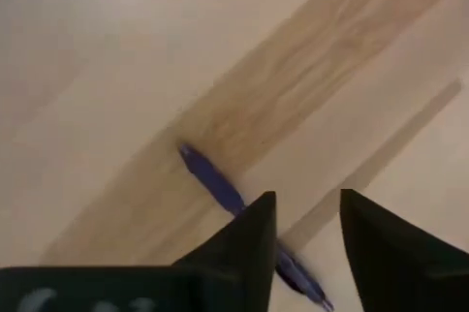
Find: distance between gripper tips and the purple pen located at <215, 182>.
3 inches
